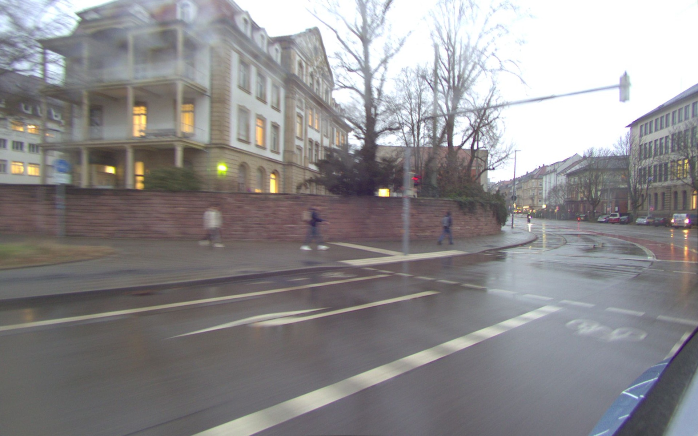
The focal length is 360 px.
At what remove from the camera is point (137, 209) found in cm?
1628

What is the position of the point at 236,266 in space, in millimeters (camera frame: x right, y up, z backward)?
(-2971, -1391, -9946)

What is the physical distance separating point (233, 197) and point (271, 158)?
1995 cm

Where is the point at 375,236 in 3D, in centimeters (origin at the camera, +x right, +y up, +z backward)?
(166, -116, -1910)

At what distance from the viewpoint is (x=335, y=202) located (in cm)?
1813

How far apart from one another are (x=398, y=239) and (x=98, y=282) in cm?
1473

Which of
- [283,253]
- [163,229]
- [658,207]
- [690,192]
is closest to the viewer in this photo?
[283,253]

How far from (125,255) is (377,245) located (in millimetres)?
10210

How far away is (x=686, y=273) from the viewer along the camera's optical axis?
10121 mm

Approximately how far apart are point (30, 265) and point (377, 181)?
1288 centimetres

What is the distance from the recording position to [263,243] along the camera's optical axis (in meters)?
15.6

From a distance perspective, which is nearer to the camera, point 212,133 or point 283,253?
point 283,253

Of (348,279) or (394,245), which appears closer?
(394,245)

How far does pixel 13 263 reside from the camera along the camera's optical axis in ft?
28.3

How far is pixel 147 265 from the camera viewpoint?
9.48 meters

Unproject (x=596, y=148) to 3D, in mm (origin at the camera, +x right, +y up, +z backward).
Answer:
(52477, 13220, -75246)

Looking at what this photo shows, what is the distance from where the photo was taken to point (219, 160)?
28.5m

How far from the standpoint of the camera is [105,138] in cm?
3165

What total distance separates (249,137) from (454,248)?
22.2 m

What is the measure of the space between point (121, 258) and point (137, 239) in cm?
627

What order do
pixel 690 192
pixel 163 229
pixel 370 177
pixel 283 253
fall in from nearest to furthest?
pixel 283 253
pixel 163 229
pixel 370 177
pixel 690 192

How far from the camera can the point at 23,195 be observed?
54.5 feet

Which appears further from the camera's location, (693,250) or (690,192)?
(690,192)
